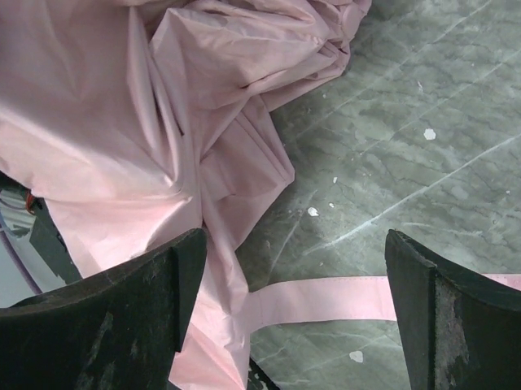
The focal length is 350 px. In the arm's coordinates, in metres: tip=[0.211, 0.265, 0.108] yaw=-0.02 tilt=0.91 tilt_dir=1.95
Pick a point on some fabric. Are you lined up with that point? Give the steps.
Fabric: pixel (120, 91)
Spot straight below the gripper: (366, 214)
Error right in the image ≈ -0.100 m
Error up in the image ≈ 0.070 m
Image right, in the arm's axes = (cos(yaw), sin(yaw)) = (cos(-0.02), sin(-0.02)) = (1.000, -0.020)
Image up, in the arm's axes = (-sin(yaw), cos(yaw)) = (0.020, 1.000)
Move = error right × image right + error up × image up = -0.100 × (1.000, -0.020) + 0.070 × (0.020, 1.000) = (-0.099, 0.072) m
New position = tip + move = (0.211, 0.265) + (-0.099, 0.072) = (0.112, 0.337) m
Length of the move = √((-0.099)² + 0.072²) = 0.122 m
Lined up (within 0.02 m)? 0.122 ≥ 0.02, so no
